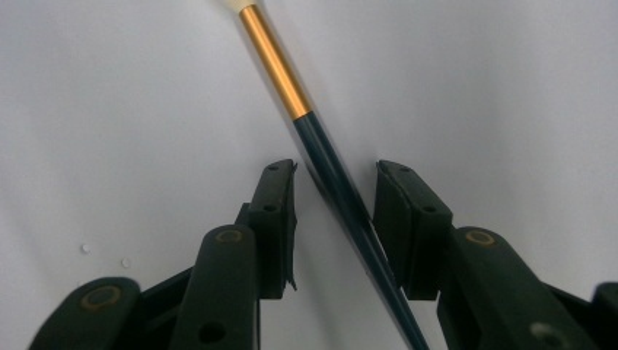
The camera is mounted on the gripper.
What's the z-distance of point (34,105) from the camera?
0.102 metres.
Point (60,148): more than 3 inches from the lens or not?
Yes.
